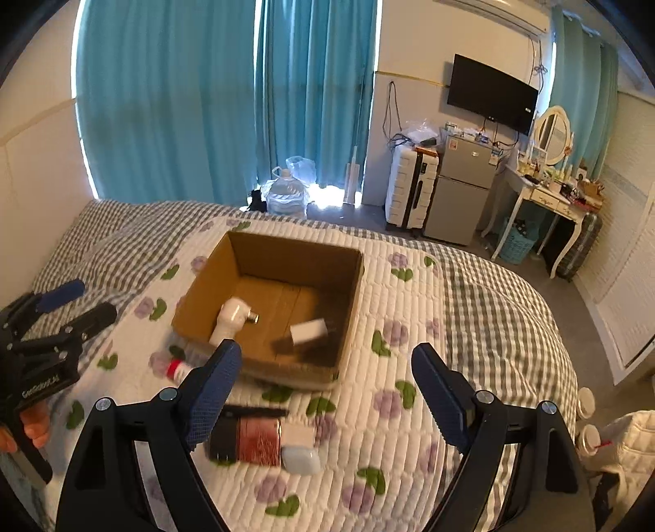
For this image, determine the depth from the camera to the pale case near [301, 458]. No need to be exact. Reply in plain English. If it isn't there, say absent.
Along the camera's viewing axis, the pale case near [301, 458] is 25 centimetres out.
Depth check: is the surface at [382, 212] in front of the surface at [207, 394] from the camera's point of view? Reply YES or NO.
NO
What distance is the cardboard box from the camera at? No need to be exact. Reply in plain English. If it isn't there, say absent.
Relative to the camera, the cardboard box sits at a depth of 42 centimetres.
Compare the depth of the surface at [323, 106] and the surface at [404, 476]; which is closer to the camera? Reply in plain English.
Looking at the surface at [323, 106] and the surface at [404, 476], the camera sits closer to the surface at [404, 476].
